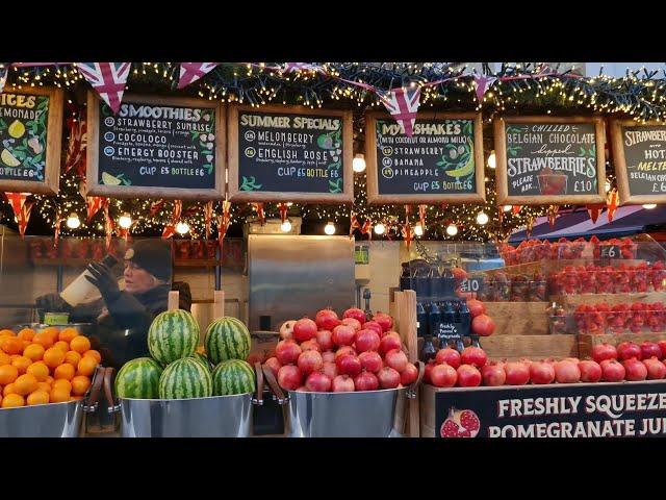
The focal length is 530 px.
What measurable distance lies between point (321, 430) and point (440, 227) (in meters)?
8.36

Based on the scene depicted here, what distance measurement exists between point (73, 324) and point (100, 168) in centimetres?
410

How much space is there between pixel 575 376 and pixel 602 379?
0.77 ft

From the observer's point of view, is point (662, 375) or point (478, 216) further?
point (478, 216)

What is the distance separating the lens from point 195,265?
32.9ft

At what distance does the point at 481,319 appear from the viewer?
3.67 meters

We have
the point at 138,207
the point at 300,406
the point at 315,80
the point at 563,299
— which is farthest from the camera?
the point at 138,207

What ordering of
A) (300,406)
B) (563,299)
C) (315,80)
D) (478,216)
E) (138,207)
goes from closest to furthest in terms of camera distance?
(300,406), (315,80), (563,299), (138,207), (478,216)

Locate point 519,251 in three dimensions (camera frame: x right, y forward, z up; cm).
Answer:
(177, 500, -1)

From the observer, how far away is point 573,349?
381 centimetres

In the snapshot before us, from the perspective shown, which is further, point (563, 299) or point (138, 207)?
point (138, 207)

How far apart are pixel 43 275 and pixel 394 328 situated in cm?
616

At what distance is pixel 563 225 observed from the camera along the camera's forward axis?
10047 millimetres

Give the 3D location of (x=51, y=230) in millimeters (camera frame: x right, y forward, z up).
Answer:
(-4742, 8891, 324)

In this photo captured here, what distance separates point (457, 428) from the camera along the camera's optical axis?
3055 mm

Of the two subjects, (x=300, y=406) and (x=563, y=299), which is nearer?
(x=300, y=406)

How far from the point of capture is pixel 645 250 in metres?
4.44

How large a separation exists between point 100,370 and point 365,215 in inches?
246

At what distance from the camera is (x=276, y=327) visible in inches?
327

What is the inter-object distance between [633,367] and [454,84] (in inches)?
84.0

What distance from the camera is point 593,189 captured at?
3.78 meters

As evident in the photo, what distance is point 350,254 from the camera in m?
8.79

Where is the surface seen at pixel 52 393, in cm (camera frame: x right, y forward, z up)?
(-148, 279, -76)
